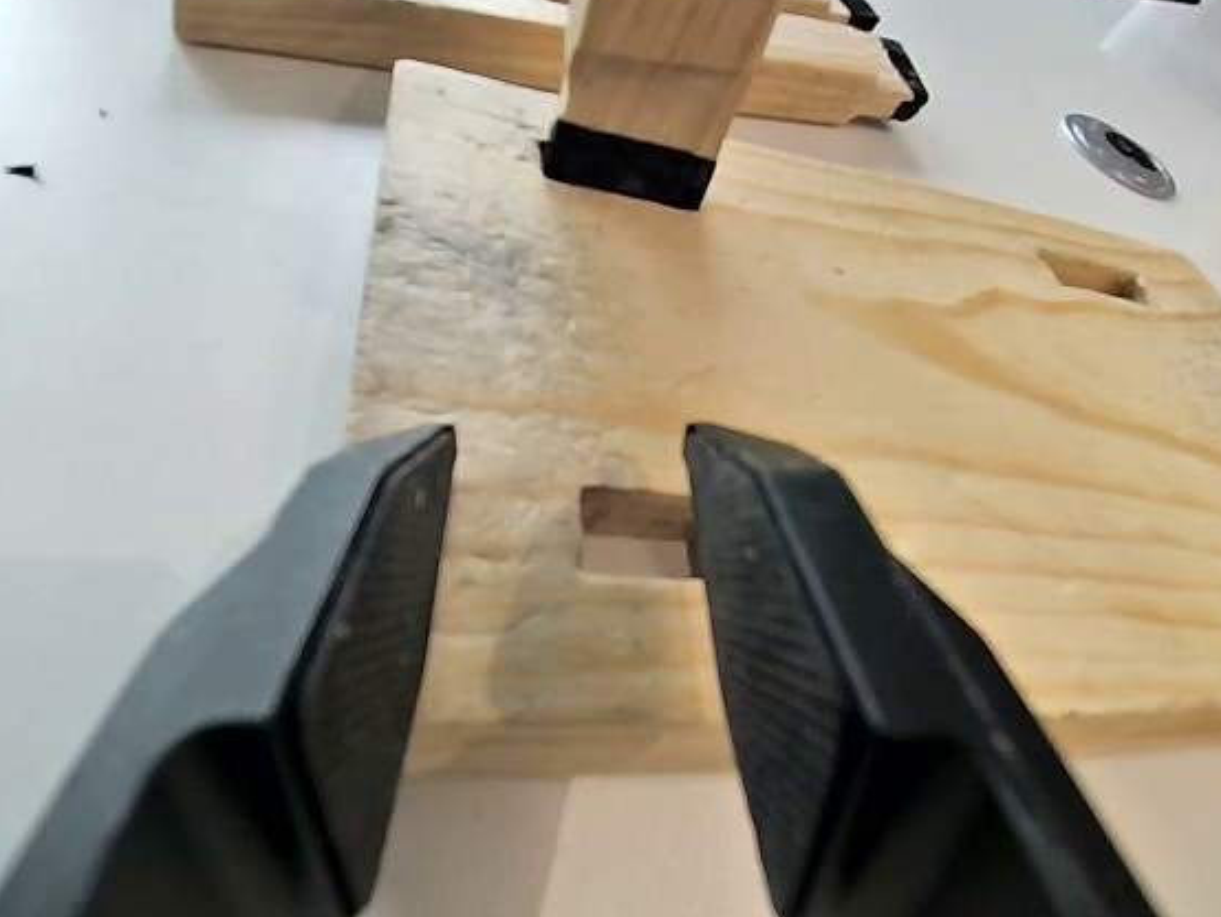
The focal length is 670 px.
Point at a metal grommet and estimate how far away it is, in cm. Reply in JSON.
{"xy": [1109, 148], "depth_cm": 29.7}
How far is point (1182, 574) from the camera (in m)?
0.13
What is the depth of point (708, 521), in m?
0.09
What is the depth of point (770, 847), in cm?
6.9
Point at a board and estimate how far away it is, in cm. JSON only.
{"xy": [1017, 380], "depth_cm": 15.8}
